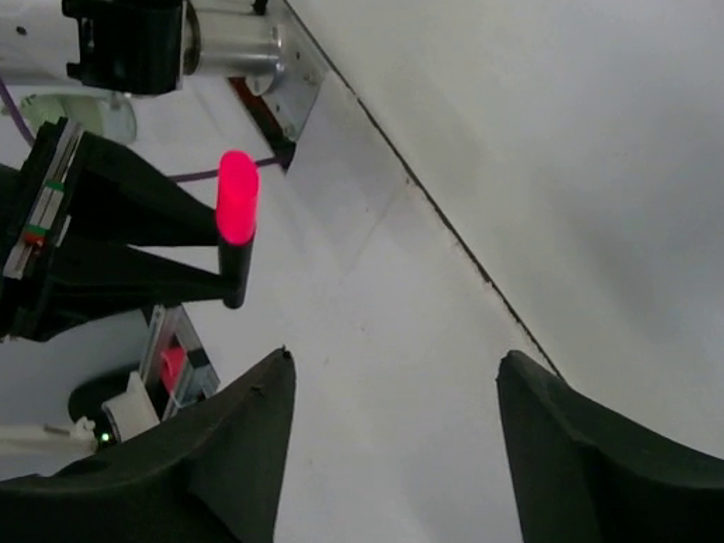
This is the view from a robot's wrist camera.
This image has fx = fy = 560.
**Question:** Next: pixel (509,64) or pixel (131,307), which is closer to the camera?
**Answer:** pixel (131,307)

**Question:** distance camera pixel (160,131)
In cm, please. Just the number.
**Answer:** 79.0

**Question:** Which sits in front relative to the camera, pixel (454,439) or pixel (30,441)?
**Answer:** pixel (454,439)

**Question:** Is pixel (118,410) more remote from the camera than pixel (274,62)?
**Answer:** yes

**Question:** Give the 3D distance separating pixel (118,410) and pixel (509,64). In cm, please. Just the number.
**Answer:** 96.2

